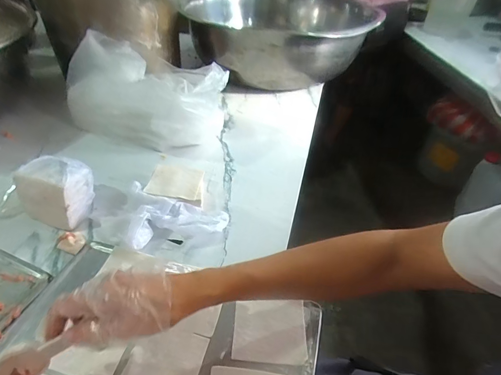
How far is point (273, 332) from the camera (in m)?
0.377
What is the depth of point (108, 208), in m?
0.436
